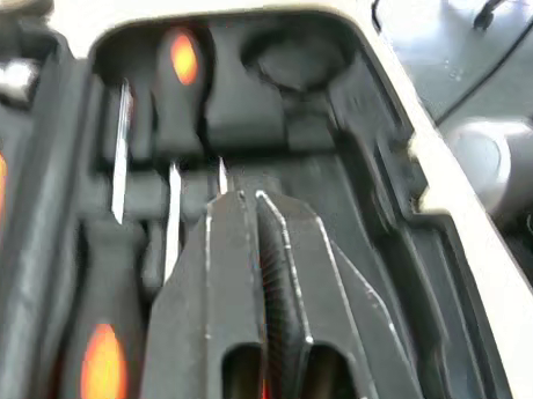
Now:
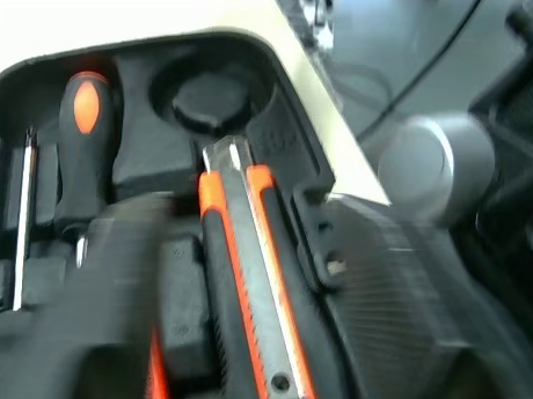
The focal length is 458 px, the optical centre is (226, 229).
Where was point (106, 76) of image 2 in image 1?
[198, 38]
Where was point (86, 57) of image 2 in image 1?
[183, 21]
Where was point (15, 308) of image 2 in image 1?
[116, 215]
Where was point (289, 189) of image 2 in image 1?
[371, 141]
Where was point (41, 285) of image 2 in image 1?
[139, 202]
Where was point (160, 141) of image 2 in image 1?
[249, 95]
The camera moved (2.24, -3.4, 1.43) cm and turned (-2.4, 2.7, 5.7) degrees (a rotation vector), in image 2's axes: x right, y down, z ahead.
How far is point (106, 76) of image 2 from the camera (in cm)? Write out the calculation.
Match in image 1: (198, 38)
Lens distortion: small
Corrected for the turn = (198, 38) rotated by (2.4, -2.7, -5.7) degrees = (155, 19)
Parallax in y = 19 - 76 = -57 px
Pixels from centre = 19 - 229 = -210 px
Depth = (focal length * move down - pixels from centre * move ahead) / parallax = (458 * (-3.4) - (-210) * 1.43) / (-57) = (-1557.2 - (-300.3)) / (-57) = -1256.9 / (-57) = 22.1 cm
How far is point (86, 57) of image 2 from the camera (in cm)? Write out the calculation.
Match in image 1: (183, 21)
Lens distortion: small
Corrected for the turn = (183, 21) rotated by (2.4, -2.7, -5.7) degrees = (138, 3)
Parallax in y = 3 - 57 = -54 px
Pixels from centre = 3 - 229 = -226 px
Depth = (focal length * move down - pixels from centre * move ahead) / parallax = (458 * (-3.4) - (-226) * 1.43) / (-54) = (-1557.2 - (-323.18)) / (-54) = -1234.02 / (-54) = 22.9 cm
